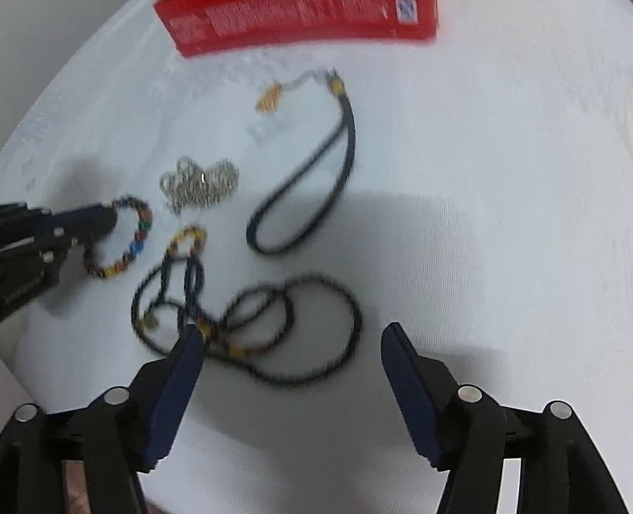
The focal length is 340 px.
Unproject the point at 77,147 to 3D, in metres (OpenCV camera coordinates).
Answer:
(-0.241, -0.110, 0.265)

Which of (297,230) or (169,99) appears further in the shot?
(169,99)

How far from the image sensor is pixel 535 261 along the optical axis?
0.136 metres

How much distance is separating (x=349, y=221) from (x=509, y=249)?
8.0 centimetres

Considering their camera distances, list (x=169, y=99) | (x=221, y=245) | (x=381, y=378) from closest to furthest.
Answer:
(x=381, y=378) → (x=221, y=245) → (x=169, y=99)

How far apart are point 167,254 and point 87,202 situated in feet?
0.374

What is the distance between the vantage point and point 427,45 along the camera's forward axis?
211 millimetres

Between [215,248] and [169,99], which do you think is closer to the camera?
[215,248]

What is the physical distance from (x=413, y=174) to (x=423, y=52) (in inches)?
4.66

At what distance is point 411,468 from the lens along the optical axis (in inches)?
4.48

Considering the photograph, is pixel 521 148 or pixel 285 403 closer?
pixel 285 403

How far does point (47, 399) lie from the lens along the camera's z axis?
0.524 feet

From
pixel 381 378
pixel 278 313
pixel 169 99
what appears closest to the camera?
pixel 381 378

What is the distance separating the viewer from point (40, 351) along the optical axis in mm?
176

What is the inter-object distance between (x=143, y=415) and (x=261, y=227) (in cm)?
12.1

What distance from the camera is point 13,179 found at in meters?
0.295

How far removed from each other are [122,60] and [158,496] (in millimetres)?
460

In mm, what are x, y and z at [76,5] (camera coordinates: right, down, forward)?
(-688, -733, 578)

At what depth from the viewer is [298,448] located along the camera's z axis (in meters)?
0.127

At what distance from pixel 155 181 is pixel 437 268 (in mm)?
187

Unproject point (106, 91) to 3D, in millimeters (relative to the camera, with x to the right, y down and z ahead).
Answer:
(-241, -192, 299)

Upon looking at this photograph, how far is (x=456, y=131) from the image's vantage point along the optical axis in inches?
6.81

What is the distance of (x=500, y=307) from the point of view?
132 millimetres
